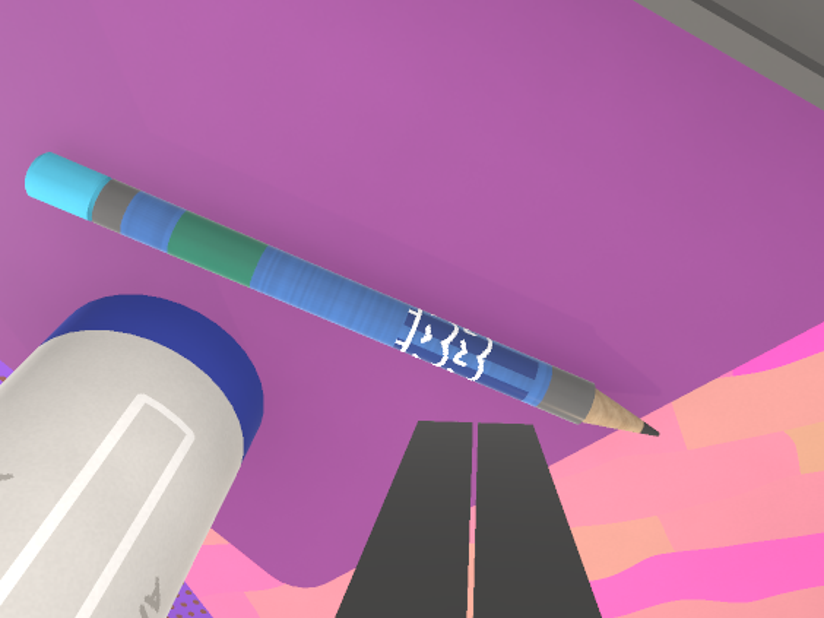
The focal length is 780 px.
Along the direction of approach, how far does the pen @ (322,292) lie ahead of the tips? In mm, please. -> The approach depth from the fingertips to the pen @ (322,292) is about 64 mm.
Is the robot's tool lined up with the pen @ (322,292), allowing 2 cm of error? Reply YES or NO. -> NO.
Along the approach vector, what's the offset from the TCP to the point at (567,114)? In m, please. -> Ignoring sideways offset, the point at (567,114) is ahead of the fingertips along the gripper's axis by 0.067 m.
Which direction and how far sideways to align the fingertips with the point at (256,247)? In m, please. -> I need to move sideways to line up with the point at (256,247), and the move is 0.047 m to the left.
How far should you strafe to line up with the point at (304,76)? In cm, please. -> The off-center distance of the point at (304,76) from the gripper centerline is 3.4 cm to the left.
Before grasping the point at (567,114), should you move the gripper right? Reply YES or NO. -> YES.
